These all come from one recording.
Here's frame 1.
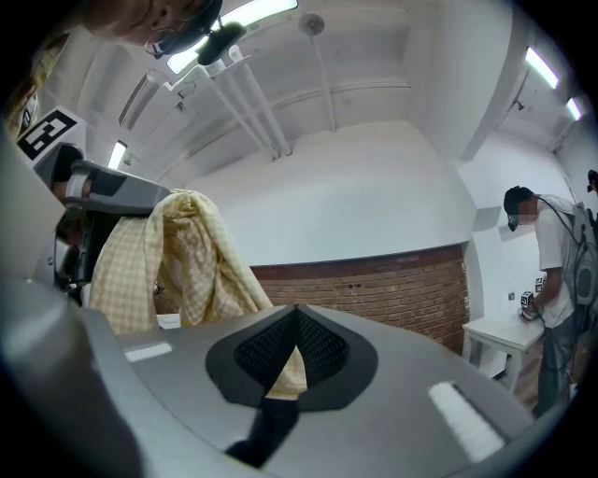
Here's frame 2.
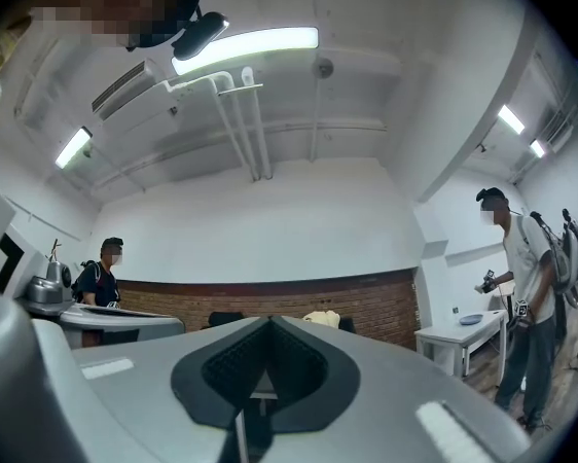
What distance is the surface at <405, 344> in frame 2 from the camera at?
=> Approximately 4.2 feet.
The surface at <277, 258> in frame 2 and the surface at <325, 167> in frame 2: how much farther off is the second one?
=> My estimate is 1.8 feet.
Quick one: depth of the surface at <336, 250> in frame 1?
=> 3.8 feet.
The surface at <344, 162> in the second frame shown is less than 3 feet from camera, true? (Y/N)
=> N.
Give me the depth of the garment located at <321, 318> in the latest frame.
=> Roughly 1.9 feet.
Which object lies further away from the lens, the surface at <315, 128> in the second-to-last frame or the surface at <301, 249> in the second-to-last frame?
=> The farther one is the surface at <315, 128> in the second-to-last frame.
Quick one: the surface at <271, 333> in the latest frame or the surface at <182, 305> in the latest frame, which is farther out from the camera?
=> The surface at <182, 305> in the latest frame, it's more distant.
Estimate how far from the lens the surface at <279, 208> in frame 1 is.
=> 4.8 feet, roughly.
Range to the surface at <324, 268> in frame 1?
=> Roughly 4.2 feet.
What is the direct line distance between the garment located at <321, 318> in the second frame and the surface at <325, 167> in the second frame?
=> Straight line: 6.8 feet.
